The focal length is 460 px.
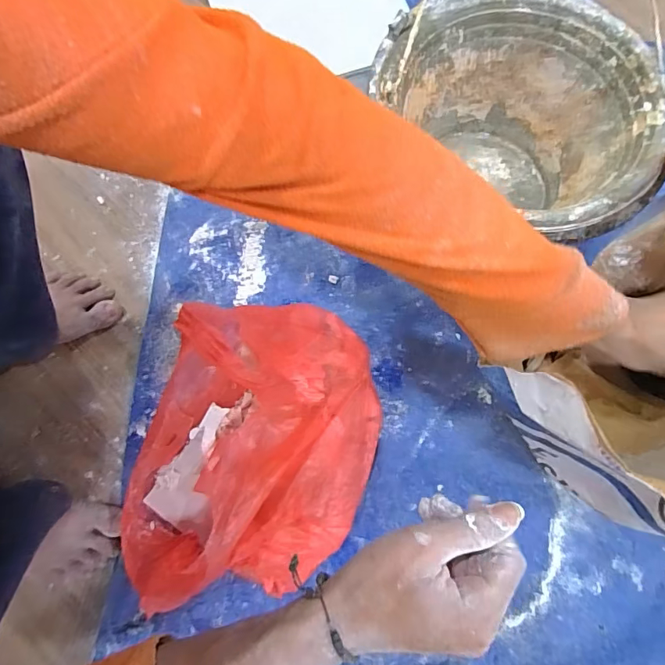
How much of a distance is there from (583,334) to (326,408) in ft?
0.924

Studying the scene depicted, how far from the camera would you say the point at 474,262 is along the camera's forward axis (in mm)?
268

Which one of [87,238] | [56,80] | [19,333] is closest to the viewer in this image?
[56,80]

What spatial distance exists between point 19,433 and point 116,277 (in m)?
0.225

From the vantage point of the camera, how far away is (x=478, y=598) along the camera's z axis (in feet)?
0.856

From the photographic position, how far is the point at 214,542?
42.2cm

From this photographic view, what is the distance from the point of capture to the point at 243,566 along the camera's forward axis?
514 mm

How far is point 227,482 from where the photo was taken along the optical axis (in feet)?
1.517

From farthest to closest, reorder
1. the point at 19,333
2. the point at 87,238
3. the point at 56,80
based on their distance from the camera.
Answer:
the point at 87,238 > the point at 19,333 > the point at 56,80

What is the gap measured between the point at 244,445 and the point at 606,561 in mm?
445

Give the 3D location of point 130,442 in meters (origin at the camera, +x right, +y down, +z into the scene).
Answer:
(-0.245, 0.134, 0.561)

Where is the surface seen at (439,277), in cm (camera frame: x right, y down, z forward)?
(6.6, -3.4, 28.5)

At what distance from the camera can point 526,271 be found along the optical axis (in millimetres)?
275

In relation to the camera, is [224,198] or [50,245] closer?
[224,198]

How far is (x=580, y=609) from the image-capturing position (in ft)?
1.744

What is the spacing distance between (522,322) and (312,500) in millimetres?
301

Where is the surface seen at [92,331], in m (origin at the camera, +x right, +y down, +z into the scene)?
(-0.306, -0.001, 0.590)

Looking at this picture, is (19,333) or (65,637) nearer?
(19,333)

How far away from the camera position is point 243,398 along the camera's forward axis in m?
0.555

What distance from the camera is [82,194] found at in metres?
0.636

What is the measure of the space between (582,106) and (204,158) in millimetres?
445

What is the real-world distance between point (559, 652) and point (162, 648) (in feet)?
1.458

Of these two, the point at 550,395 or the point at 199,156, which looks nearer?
the point at 199,156
